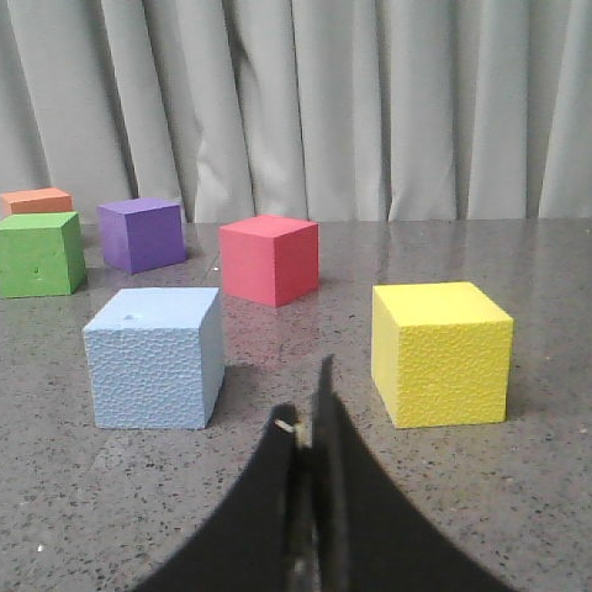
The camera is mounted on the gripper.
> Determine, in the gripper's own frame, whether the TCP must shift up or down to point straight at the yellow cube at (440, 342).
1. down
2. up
1
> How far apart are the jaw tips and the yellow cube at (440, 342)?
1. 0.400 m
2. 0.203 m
2
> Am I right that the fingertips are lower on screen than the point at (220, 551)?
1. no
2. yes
1
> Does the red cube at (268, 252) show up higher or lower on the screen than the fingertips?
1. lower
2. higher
2
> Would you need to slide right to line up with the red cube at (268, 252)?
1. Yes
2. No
2
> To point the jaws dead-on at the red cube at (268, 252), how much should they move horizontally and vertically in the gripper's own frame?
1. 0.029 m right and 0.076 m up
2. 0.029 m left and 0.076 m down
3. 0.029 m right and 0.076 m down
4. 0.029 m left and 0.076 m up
2
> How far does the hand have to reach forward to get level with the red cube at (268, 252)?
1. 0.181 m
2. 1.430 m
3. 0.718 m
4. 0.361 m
4
